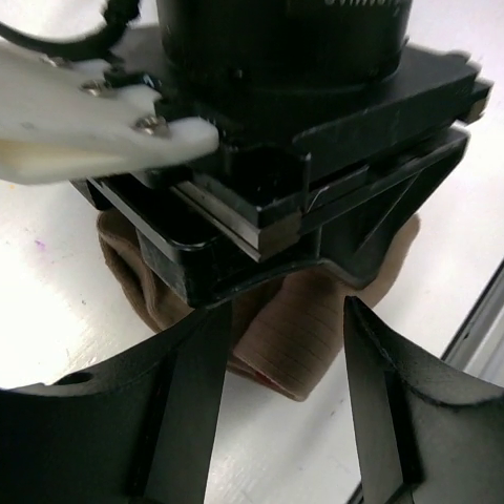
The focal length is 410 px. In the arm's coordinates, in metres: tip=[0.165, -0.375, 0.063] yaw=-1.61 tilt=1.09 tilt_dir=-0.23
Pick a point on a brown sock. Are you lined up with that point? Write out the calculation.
Brown sock: pixel (287, 320)
Where the gripper would land, going straight down: (270, 306)
Gap right in the image: about 0.006 m
Gap up in the image: about -0.007 m
Image right, in the arm's axes = (cos(yaw), sin(yaw)) = (cos(-1.61), sin(-1.61)) = (-0.039, -0.999)
Image up, in the arm's axes = (-sin(yaw), cos(yaw)) = (0.999, -0.039)
Move = gap right * image right + gap up * image up = 0.006 * (-0.039, -0.999) + (-0.007) * (0.999, -0.039) = (-0.007, -0.006) m
Target = tip + move = (0.165, -0.375) + (-0.007, -0.006) = (0.158, -0.381) m
Length of the move = sqrt((-0.007)^2 + (-0.006)^2) = 0.009 m
Lined up (within 0.02 m)? 0.009 < 0.02, so yes
